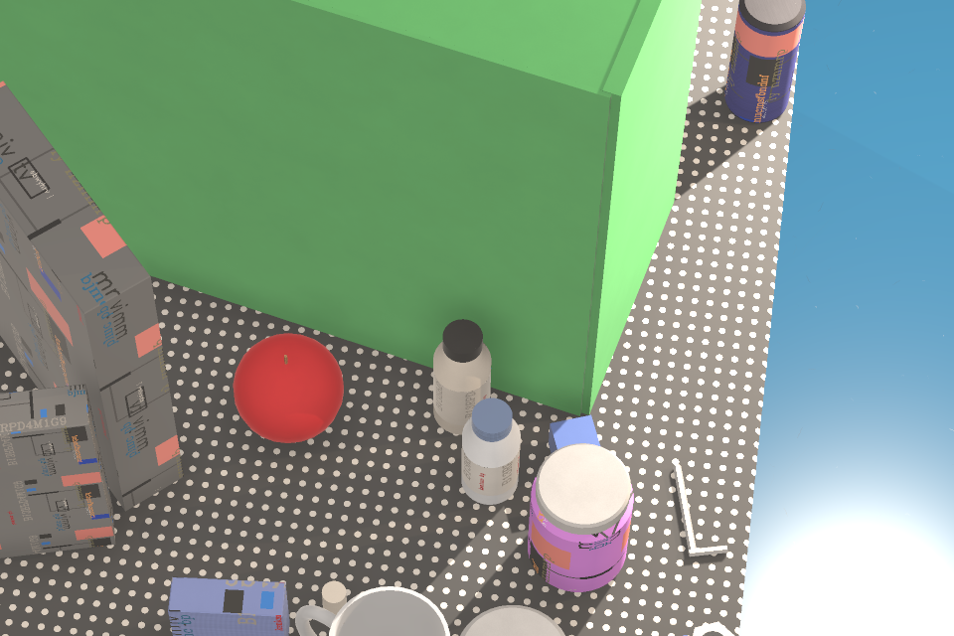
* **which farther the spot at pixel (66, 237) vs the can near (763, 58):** The can near (763, 58).
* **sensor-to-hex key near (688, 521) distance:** 2.09 m.
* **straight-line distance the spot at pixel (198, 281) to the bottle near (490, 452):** 0.30 m.
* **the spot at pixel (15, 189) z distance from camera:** 1.89 m.
